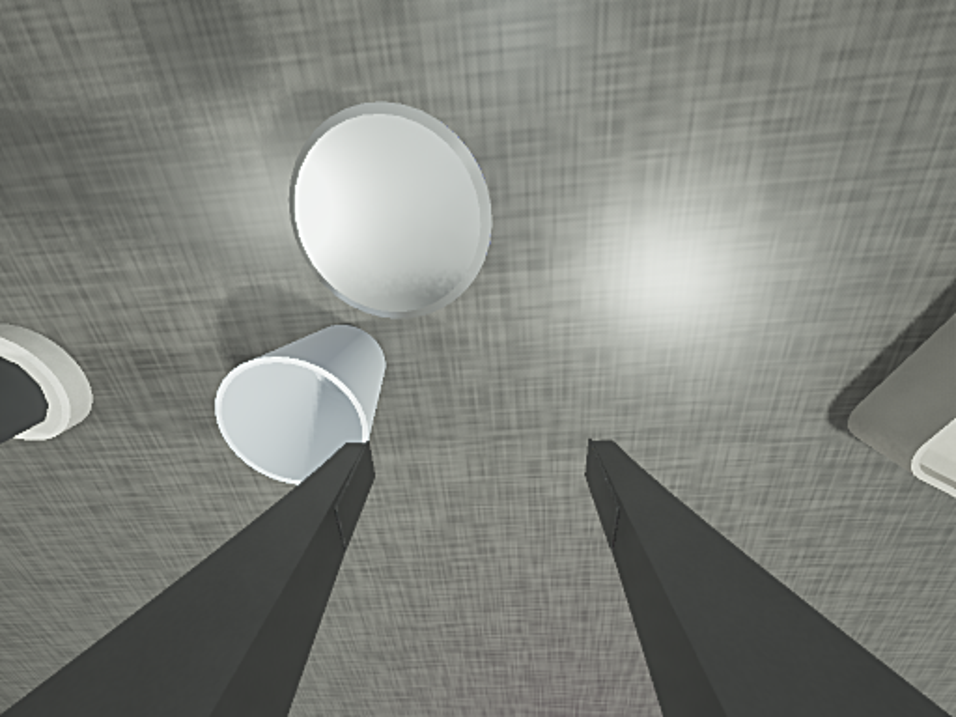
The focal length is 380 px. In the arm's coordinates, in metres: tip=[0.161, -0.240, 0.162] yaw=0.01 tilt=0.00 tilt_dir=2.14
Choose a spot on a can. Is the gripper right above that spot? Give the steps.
Can: pixel (391, 210)
Spot straight below the gripper: (483, 309)
Offset right in the picture ≈ -0.030 m
Offset up in the picture ≈ 0.068 m
Picture right, in the arm's axes = (cos(yaw), sin(yaw)) = (cos(0.01), sin(0.01)) = (1.000, 0.010)
Picture up, in the arm's axes = (-sin(yaw), cos(yaw)) = (-0.010, 1.000)
Move = offset right × picture right + offset up × picture up = -0.030 × (1.000, 0.010) + 0.068 × (-0.010, 1.000) = (-0.031, 0.068) m
New position = tip + move = (0.161, -0.240) + (-0.031, 0.068) = (0.130, -0.172) m
Distance to move = √((-0.031)² + 0.068²) = 0.075 m
Lined up (within 0.02 m)? 0.075 ≥ 0.02, so no
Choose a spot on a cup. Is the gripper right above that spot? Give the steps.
Cup: pixel (301, 402)
Spot straight below the gripper: (483, 309)
Offset right in the picture ≈ -0.126 m
Offset up in the picture ≈ -0.056 m
Picture right, in the arm's axes = (cos(yaw), sin(yaw)) = (cos(0.01), sin(0.01)) = (1.000, 0.010)
Picture up, in the arm's axes = (-sin(yaw), cos(yaw)) = (-0.010, 1.000)
Move = offset right × picture right + offset up × picture up = -0.126 × (1.000, 0.010) + (-0.056) × (-0.010, 1.000) = (-0.125, -0.057) m
New position = tip + move = (0.161, -0.240) + (-0.125, -0.057) = (0.036, -0.297) m
Distance to move = √((-0.125)² + (-0.057)²) = 0.137 m
Lined up (within 0.02 m)? 0.137 ≥ 0.02, so no
